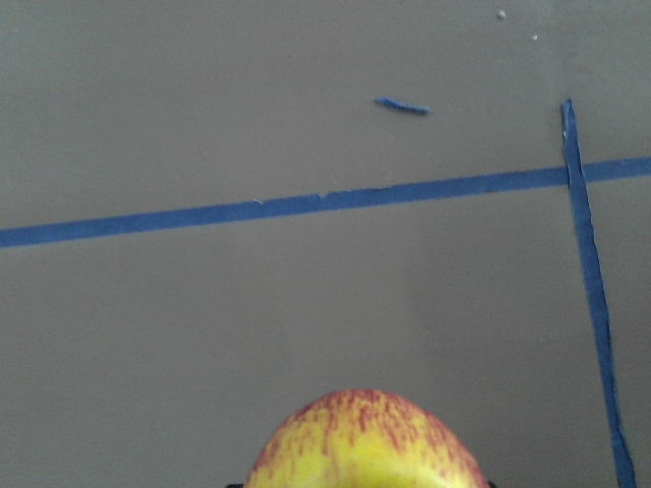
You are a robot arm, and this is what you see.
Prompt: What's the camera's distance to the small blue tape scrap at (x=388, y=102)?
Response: 25.6 centimeters

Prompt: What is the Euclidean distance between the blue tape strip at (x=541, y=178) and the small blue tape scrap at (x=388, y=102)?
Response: 9.1 centimeters

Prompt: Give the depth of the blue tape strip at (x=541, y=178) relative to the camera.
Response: 25.1 centimeters

